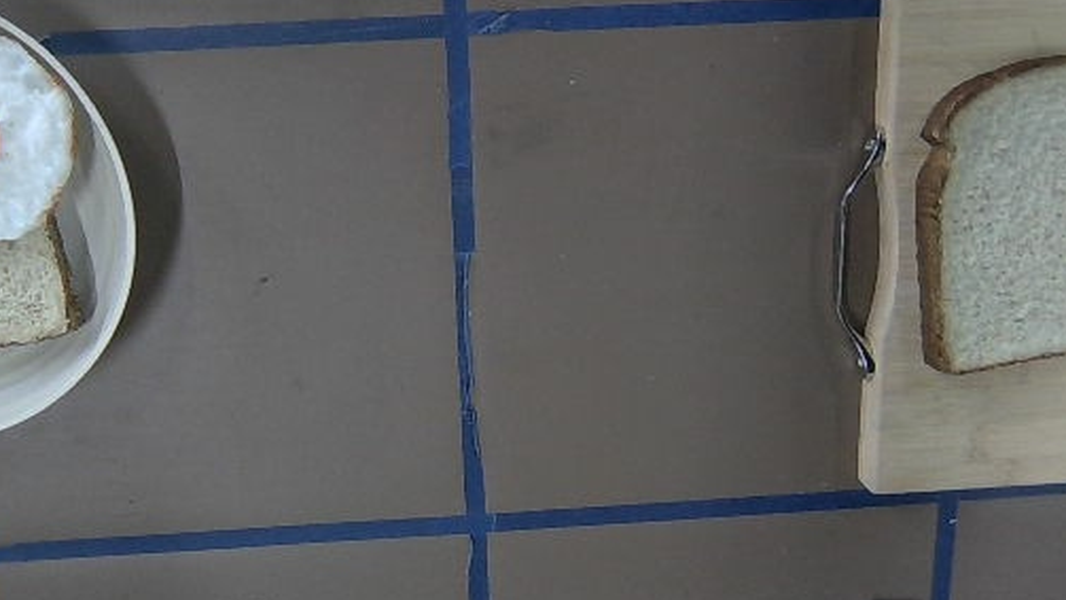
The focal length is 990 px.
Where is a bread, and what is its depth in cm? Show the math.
Location: (1039, 177)
Endpoints: (1031, 59), (1045, 356)
Apparent span = sqrt((1045 - 1031)**2 + (356 - 59)**2) = 297 px
True span ~ 13.4 cm
Depth = focal length * true span / apparent span = 990 * 13.4 / 297 = 44.7 cm
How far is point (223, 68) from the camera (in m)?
0.428
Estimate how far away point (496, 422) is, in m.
0.471
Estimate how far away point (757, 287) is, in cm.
46.2
